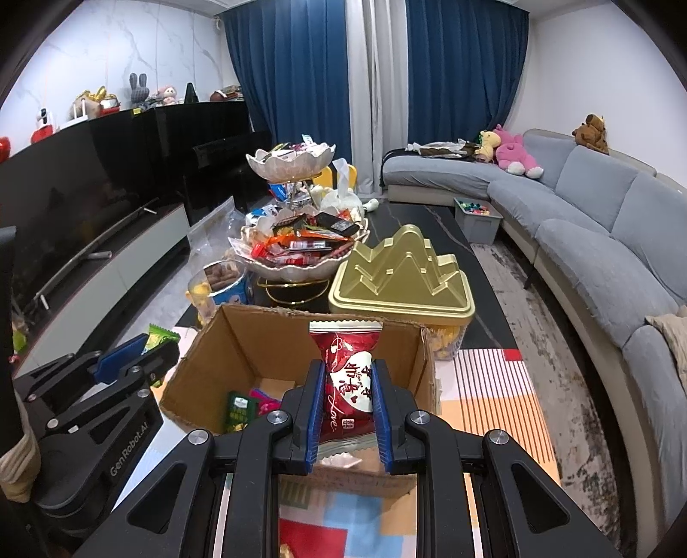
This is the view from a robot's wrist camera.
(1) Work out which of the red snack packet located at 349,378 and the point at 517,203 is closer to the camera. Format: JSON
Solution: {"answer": "red snack packet located at 349,378"}
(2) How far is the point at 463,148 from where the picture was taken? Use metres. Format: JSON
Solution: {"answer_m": 1.734}
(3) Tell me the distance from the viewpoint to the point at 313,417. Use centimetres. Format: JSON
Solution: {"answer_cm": 7.6}
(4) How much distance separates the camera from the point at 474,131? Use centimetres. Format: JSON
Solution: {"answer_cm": 195.9}
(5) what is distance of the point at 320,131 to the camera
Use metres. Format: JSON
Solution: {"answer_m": 2.095}
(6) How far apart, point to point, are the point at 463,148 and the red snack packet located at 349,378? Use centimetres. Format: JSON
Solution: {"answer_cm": 222.7}
